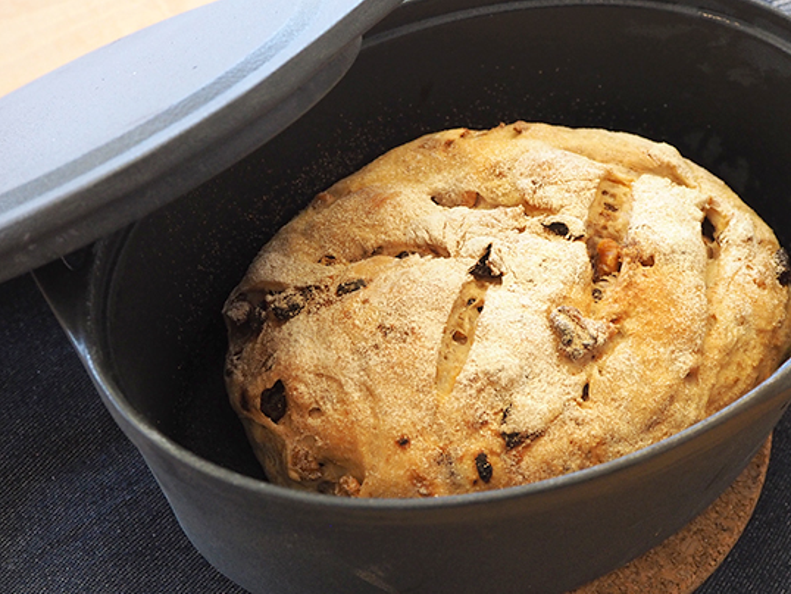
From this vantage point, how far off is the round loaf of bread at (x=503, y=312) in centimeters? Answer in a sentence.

In camera coordinates, the round loaf of bread at (x=503, y=312) has a depth of 40.1 cm.

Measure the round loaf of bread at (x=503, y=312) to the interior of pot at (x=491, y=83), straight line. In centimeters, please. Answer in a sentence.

The distance from the round loaf of bread at (x=503, y=312) to the interior of pot at (x=491, y=83) is 12.7 cm.

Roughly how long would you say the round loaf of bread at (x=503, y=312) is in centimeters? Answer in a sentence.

The object referred to as the round loaf of bread at (x=503, y=312) is roughly 17.8 cm long.

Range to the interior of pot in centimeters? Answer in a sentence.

The camera is separated from the interior of pot by 49.6 cm.

